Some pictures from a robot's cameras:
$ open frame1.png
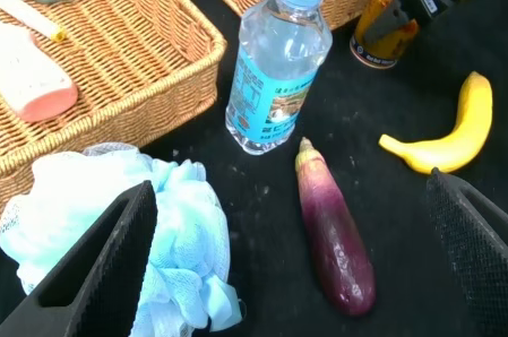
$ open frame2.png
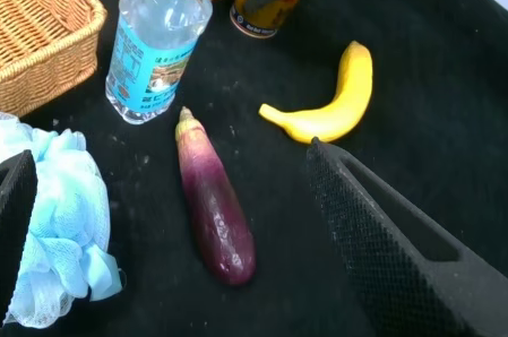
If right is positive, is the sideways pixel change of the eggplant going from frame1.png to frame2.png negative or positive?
negative
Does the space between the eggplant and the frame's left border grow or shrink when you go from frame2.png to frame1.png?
grow
